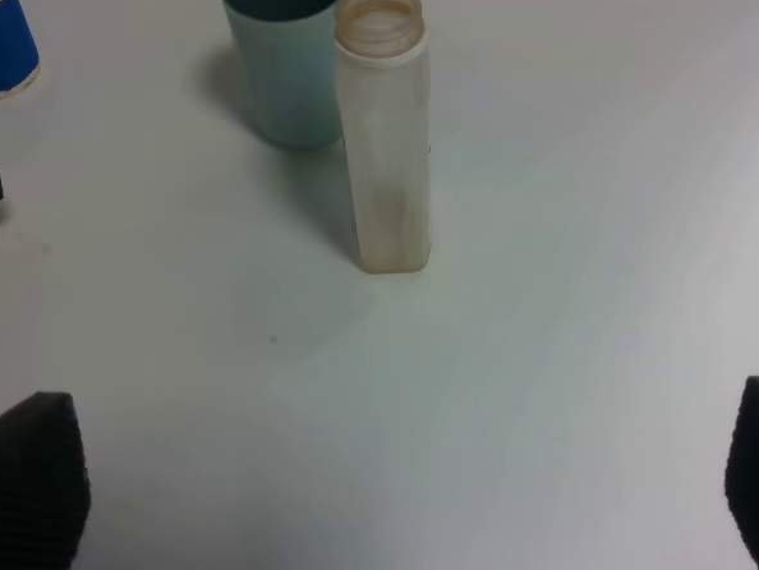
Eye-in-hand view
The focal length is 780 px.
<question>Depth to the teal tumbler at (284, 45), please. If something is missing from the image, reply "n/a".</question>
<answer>40.7 cm</answer>
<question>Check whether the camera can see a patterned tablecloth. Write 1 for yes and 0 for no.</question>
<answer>0</answer>
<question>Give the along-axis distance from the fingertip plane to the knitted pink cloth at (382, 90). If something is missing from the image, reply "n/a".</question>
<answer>n/a</answer>
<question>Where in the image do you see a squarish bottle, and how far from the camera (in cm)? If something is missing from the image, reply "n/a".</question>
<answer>(387, 136), 33.4 cm</answer>
